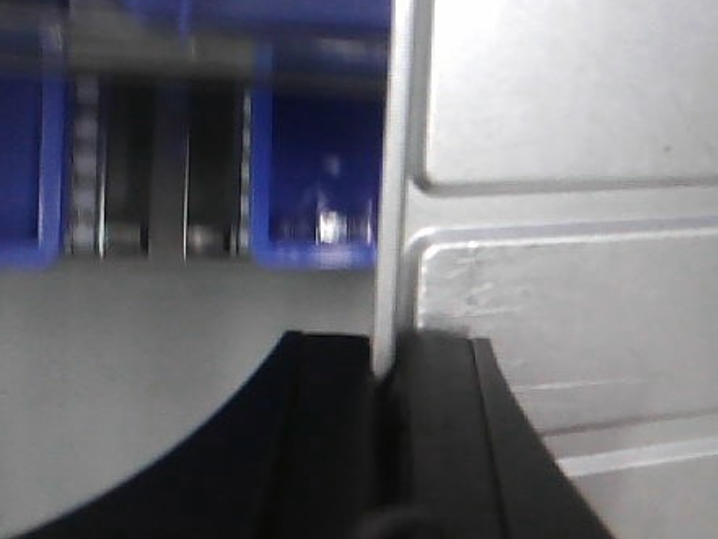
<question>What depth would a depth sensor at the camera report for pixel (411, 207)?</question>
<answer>Roughly 127 mm from the viewpoint.</answer>
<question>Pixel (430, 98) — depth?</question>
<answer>Its depth is about 124 mm.</answer>
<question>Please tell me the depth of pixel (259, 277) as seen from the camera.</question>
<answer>Approximately 1043 mm.</answer>
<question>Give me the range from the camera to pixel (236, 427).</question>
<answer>93 mm, roughly.</answer>
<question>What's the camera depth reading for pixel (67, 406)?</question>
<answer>About 1015 mm from the camera.</answer>
